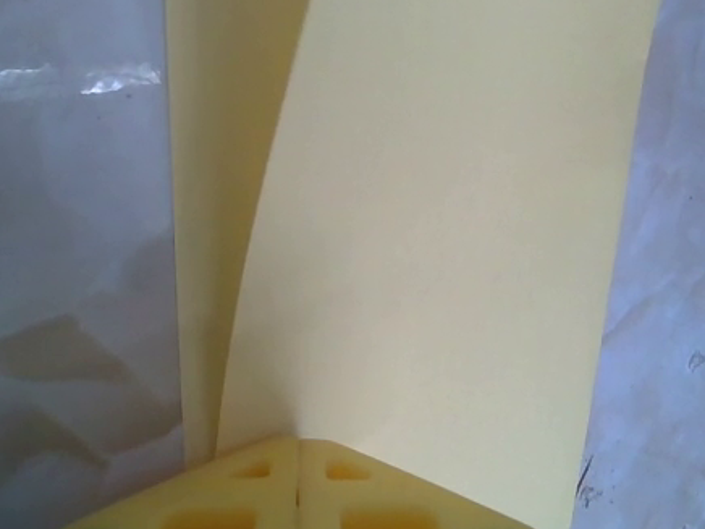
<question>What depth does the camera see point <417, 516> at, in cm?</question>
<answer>about 7.2 cm</answer>
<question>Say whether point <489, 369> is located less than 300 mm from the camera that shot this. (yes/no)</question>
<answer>yes</answer>
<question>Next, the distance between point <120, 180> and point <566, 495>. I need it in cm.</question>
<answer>about 13.4 cm</answer>
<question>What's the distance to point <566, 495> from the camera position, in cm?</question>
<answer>about 15.7 cm</answer>
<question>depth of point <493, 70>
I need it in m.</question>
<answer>about 0.097 m</answer>
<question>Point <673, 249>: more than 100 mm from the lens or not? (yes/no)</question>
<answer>yes</answer>
